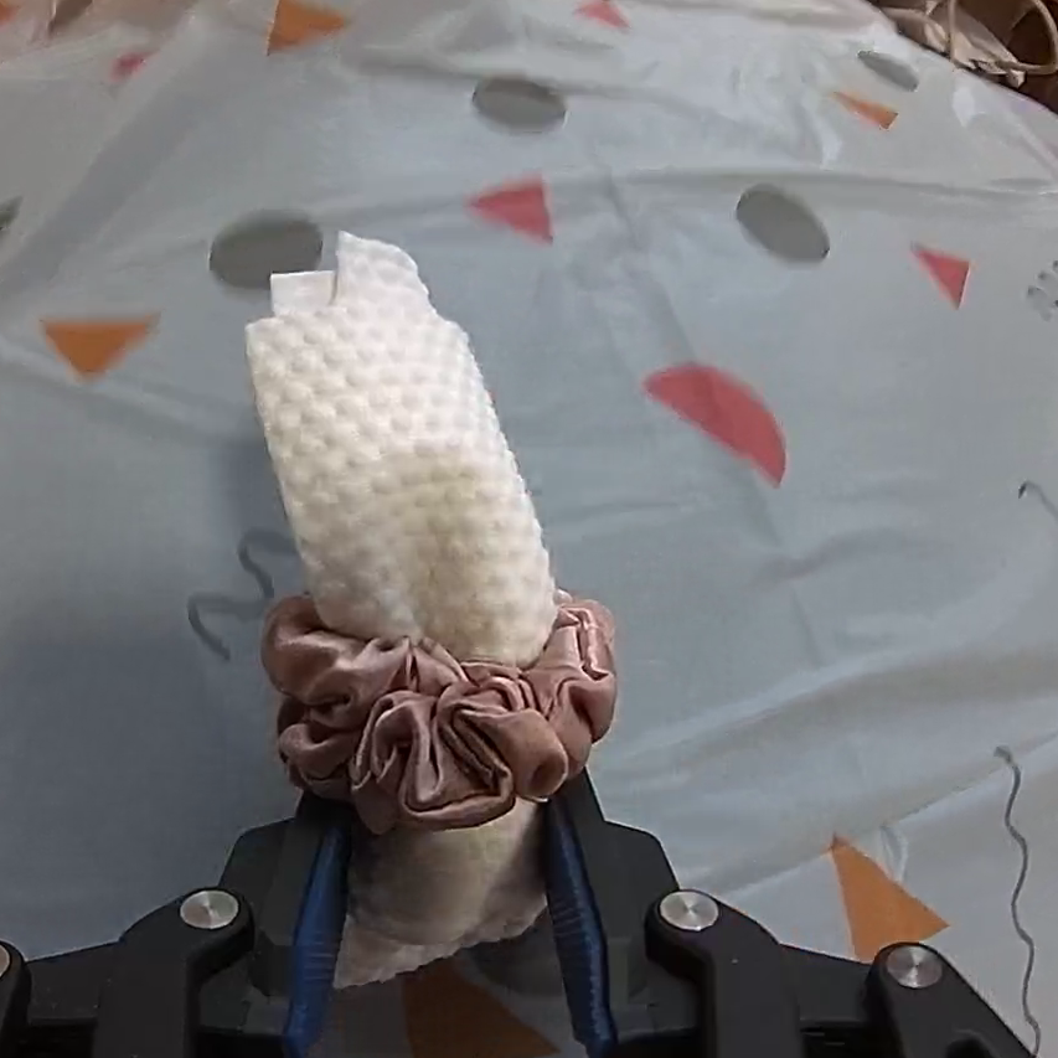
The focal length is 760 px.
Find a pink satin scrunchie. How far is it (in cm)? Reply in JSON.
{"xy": [411, 733], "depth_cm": 9.5}
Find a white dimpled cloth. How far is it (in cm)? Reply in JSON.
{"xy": [397, 470], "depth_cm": 10.4}
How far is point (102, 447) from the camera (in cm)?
16.3
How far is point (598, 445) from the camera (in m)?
0.166
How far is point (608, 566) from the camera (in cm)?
15.4
